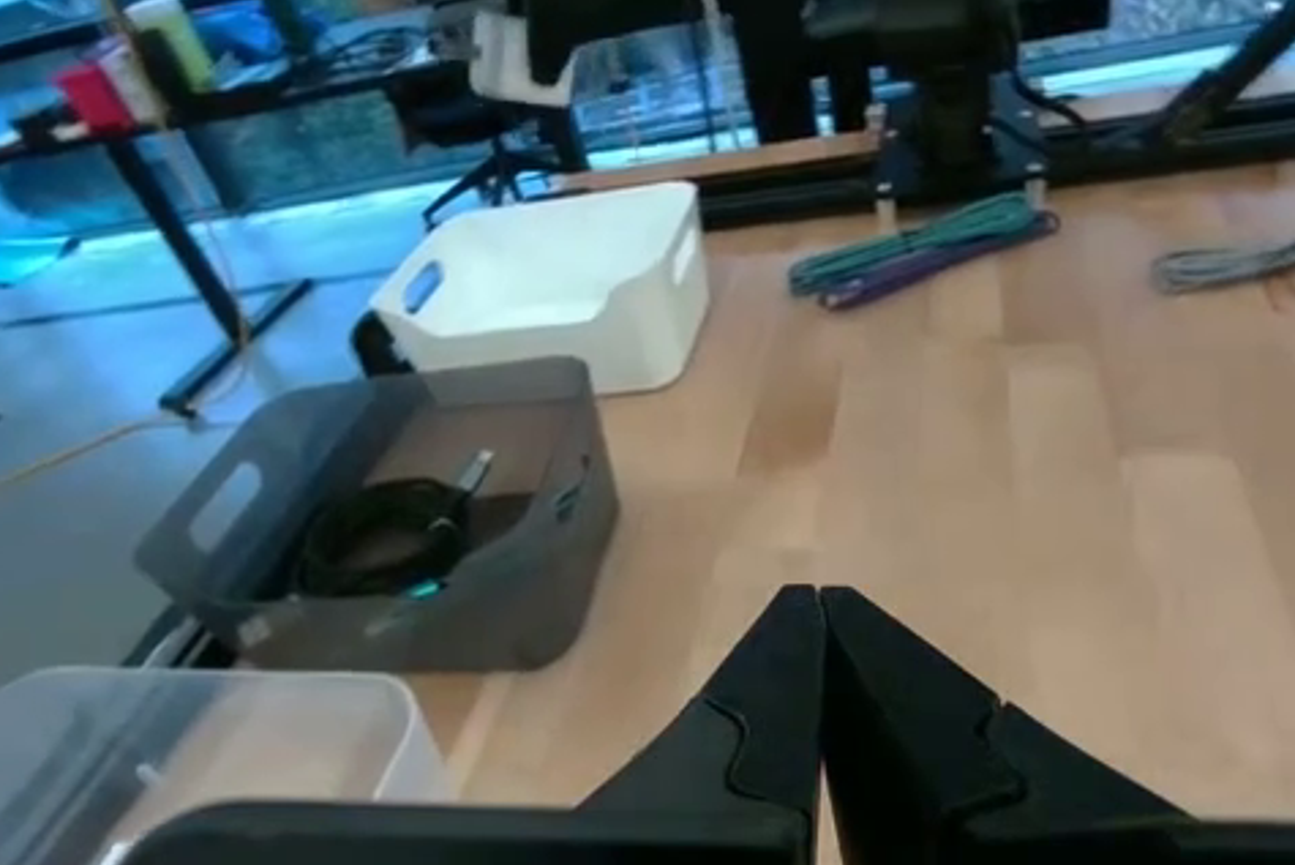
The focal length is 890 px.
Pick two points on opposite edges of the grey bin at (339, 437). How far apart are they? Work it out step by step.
Real size ≈ 21.9 cm
Opposite edges: (137, 559), (616, 505)
Apparent size = sqrt((616 - 137)^2 + (559 - 505)^2) = 482 px
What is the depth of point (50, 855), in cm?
35.2
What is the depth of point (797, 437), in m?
0.487
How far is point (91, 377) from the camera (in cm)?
303.2
